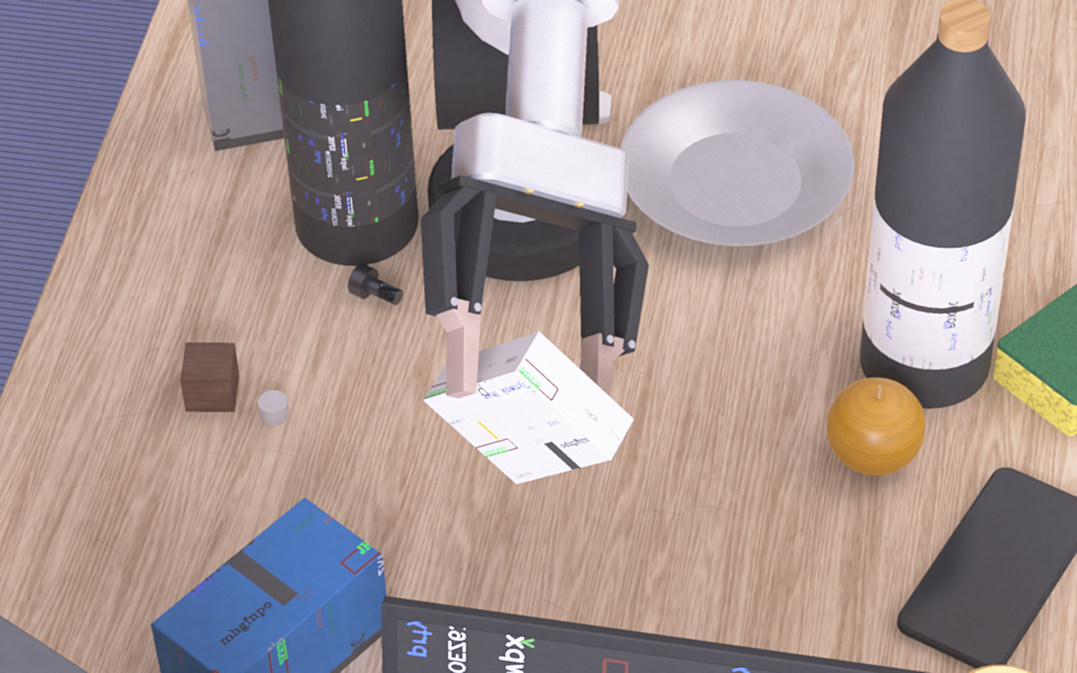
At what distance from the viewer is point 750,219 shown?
6.754 feet

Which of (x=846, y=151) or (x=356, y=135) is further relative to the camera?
(x=846, y=151)

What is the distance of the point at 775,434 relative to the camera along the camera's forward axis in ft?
6.340

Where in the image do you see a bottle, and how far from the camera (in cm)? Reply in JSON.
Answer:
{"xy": [942, 214], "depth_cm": 180.7}

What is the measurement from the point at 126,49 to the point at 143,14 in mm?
58

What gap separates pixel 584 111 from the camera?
1.929 metres

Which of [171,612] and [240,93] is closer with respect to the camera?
[171,612]

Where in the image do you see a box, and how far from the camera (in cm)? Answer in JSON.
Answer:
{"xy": [533, 410], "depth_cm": 155.0}

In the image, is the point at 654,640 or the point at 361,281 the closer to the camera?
the point at 654,640

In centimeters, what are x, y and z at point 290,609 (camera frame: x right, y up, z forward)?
(-14.8, -16.4, 174.8)

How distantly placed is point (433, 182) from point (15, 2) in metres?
1.337

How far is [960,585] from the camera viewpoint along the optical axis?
1836 millimetres

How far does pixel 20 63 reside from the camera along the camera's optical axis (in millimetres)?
3187

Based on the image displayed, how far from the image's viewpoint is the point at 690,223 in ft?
6.722

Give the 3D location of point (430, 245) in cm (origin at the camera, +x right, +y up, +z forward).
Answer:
(-5.8, 4.9, 156.7)

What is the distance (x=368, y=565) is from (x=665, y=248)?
0.393m

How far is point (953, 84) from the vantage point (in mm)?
1755

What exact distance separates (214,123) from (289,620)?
48.9cm

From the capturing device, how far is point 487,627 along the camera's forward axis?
1597 millimetres
